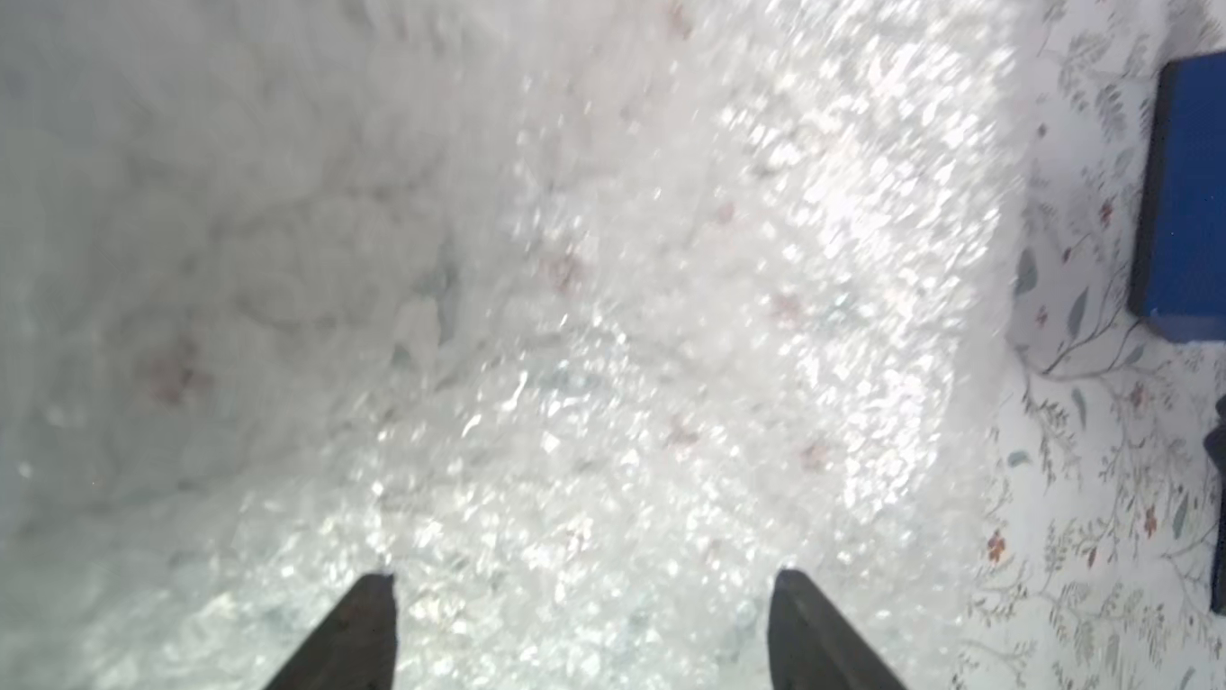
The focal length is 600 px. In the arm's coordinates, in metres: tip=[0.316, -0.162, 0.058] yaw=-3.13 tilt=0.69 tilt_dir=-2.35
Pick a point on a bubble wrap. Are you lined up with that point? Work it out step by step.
Bubble wrap: at (491, 60)
Where the gripper would land if lowered straight down: (495, 497)
Offset right in the image ≈ -0.001 m
Offset up in the image ≈ 0.092 m
Image right, in the arm's axes = (cos(yaw), sin(yaw)) = (cos(-3.13), sin(-3.13)) = (-1.000, -0.012)
Image up, in the arm's axes = (-sin(yaw), cos(yaw)) = (0.012, -1.000)
Move = offset right × image right + offset up × image up = -0.001 × (-1.000, -0.012) + 0.092 × (0.012, -1.000) = (0.002, -0.092) m
Target = tip + move = (0.316, -0.162) + (0.002, -0.092) = (0.318, -0.254) m
Distance to move = √(0.002² + (-0.092)²) = 0.092 m
Lined up (within 0.02 m)? 0.092 ≥ 0.02, so no
